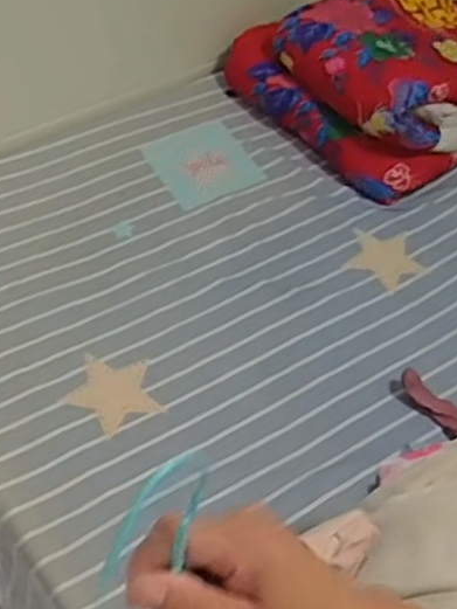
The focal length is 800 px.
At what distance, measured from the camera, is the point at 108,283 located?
149.3 centimetres

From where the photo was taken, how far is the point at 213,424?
1259 mm

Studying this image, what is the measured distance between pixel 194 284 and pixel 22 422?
44.7 cm

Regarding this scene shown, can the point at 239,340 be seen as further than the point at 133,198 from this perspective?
No

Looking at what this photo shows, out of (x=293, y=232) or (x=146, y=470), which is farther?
(x=293, y=232)

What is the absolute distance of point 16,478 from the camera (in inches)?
45.72

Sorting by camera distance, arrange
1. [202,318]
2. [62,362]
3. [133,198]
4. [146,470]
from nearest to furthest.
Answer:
[146,470]
[62,362]
[202,318]
[133,198]

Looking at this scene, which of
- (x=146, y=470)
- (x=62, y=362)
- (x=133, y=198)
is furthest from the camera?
(x=133, y=198)

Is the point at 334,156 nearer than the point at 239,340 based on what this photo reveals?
No

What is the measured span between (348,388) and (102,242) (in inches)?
22.38

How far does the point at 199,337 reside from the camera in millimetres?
1447

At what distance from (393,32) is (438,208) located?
0.38m

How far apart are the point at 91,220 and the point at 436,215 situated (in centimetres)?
71.3

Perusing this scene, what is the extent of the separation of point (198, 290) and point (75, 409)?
1.200 feet

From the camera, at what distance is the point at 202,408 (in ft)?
4.16

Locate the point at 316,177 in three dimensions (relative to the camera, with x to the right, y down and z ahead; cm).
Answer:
(18.3, -26.5, 167.7)

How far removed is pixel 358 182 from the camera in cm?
162.3

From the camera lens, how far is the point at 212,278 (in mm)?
1536

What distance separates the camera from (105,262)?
5.013 ft

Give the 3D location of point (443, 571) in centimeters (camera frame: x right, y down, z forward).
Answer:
(19.8, 24.6, 73.1)

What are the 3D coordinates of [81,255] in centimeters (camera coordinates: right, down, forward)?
(-28.3, -9.4, 153.2)

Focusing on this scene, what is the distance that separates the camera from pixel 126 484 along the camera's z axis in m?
1.19
